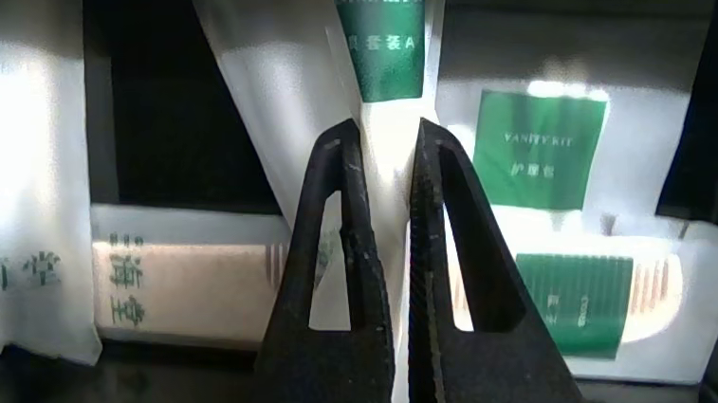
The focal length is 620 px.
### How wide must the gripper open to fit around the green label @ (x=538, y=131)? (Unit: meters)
0.029 m

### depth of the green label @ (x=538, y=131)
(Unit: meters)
0.146 m

